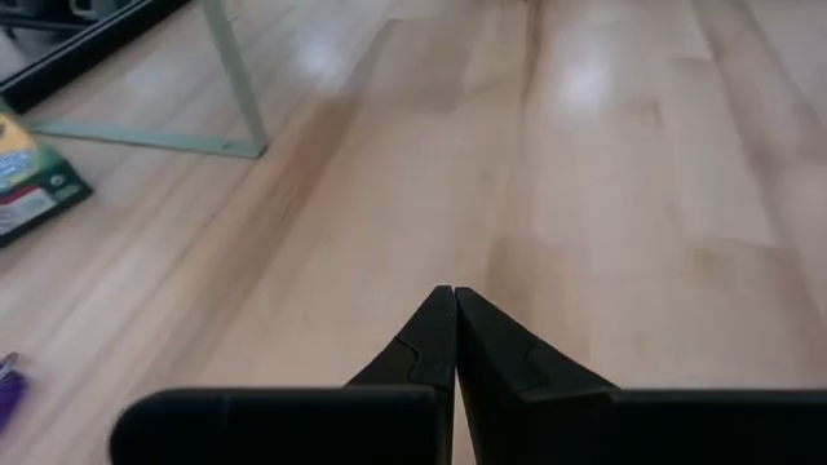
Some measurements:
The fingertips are 7.1 centimetres off the floor.
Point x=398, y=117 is 0.0 centimetres above the floor.
